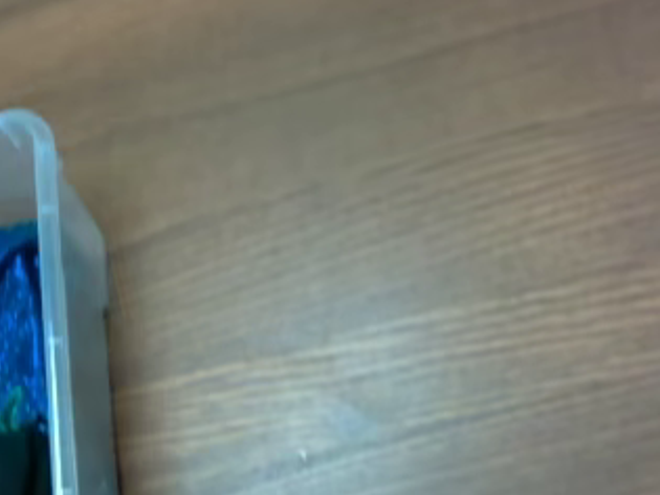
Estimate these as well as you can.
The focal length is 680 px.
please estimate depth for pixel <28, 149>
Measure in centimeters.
~42.1 centimeters
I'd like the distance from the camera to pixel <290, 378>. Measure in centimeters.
~47.3 centimeters
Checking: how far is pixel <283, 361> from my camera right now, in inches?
~18.8 inches
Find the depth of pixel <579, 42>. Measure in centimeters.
~55.2 centimeters
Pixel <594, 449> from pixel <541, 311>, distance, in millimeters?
~94 millimeters
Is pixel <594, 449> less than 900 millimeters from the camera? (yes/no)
Yes
